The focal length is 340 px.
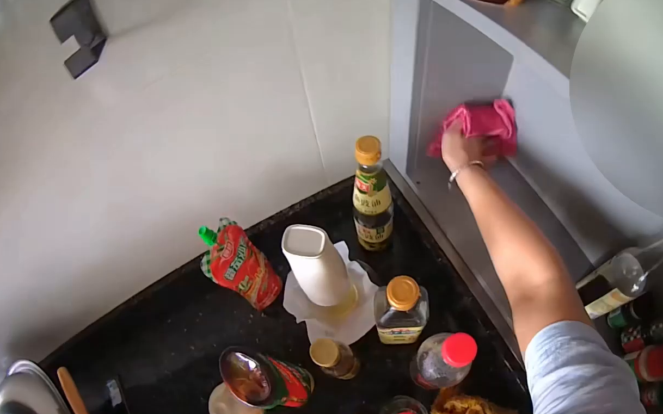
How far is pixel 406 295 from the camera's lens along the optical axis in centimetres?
31.6

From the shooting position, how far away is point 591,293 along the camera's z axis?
377 millimetres

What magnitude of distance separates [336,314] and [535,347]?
0.349 meters

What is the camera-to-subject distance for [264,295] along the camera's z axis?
56.0 cm

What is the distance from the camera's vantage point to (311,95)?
0.441m

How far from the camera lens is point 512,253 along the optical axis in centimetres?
35.0

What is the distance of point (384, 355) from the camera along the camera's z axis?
50.4 centimetres

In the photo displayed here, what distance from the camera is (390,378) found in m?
0.490

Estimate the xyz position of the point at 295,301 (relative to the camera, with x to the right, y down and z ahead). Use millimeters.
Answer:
(-66, 161, 563)

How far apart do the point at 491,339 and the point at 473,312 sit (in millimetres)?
53

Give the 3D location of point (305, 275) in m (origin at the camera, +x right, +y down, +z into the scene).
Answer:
(-0.033, 0.082, 0.402)

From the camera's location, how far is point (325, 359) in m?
0.334

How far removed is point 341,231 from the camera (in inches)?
24.05

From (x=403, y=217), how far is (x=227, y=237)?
30.2 centimetres

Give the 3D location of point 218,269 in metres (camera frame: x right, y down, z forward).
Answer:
(-0.170, 0.088, 0.472)

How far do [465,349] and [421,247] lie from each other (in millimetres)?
287
